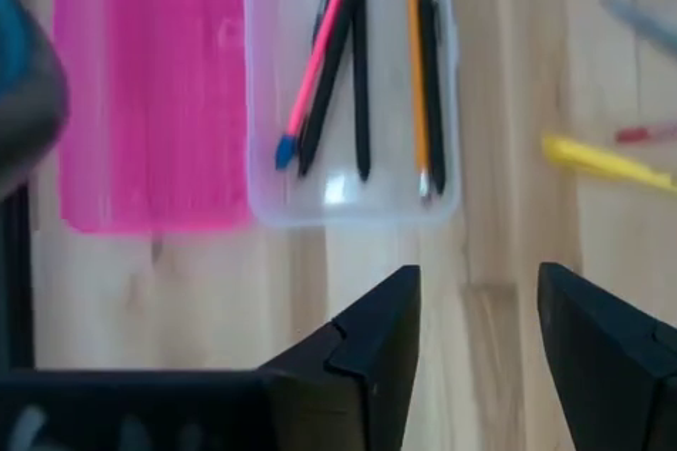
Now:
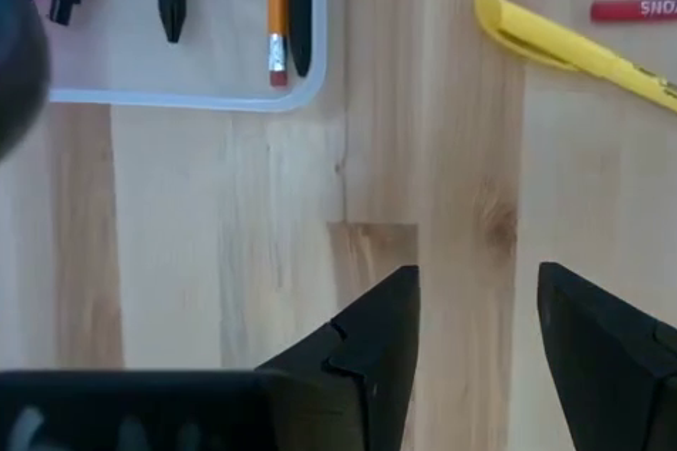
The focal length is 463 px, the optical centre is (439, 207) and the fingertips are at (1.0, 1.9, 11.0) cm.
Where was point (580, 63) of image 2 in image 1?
[612, 170]
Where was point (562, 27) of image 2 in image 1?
[598, 149]
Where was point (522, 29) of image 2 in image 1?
[573, 153]
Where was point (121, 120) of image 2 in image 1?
[331, 234]
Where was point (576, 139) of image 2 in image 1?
[616, 219]
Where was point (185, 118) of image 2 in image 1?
[368, 229]
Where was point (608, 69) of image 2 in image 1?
[630, 171]
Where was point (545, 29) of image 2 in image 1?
[587, 151]
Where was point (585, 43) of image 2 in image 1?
[614, 157]
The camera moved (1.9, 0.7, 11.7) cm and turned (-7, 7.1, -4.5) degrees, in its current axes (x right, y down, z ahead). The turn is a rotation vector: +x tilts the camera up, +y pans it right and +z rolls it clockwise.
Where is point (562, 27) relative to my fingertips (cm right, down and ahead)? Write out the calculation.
Same point in image 1: (598, 149)
Lens distortion: small
Without the rotation = (598, 149) rotated by (7, -7.1, 4.5) degrees = (545, 104)
Parallax in y = 104 - 27 = 77 px
Pixels from centre = 104 - 207 = -103 px
Depth = (focal length * move down - pixels from centre * move ahead) / parallax = (463 * 0.7 - (-103) * 11.7) / 77 = (324.1 - (-1205.1)) / 77 = 1529.2 / 77 = 19.9 cm
Right of the camera = (x - centre x) * depth / focal length = (562 - 439) * 19.9 / 463 = 5.3 cm
Down from the camera = (y - centre y) * depth / focal length = (27 - 207) * 19.9 / 463 = -7.7 cm
Offset = (right, down, depth) - fingertips = (5.3, -7.7, 19.9) - (1.0, 1.9, 11.0) = (4.3, -9.6, 8.9) cm
Would the fingertips close on that exact spot? no
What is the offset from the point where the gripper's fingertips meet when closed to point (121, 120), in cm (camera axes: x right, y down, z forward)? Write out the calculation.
Same point in image 1: (331, 234)
Lens distortion: small
Without the rotation = (331, 234) rotated by (7, -7.1, 4.5) degrees = (269, 166)
Parallax in x = 269 - 121 = 148 px
Pixels from centre = 269 - 439 = -170 px
Depth = (focal length * move right - pixels from centre * move ahead) / parallax = (463 * 1.9 - (-170) * 11.7) / 148 = (879.7 - (-1989)) / 148 = 2868.7 / 148 = 19.4 cm
Right of the camera: about -13.5 cm
Down from the camera: about -3.7 cm
Offset = (right, down, depth) - fingertips = (-13.5, -3.7, 19.4) - (1.0, 1.9, 11.0) = (-14.5, -5.6, 8.4) cm
Would the fingertips close on that exact spot? no
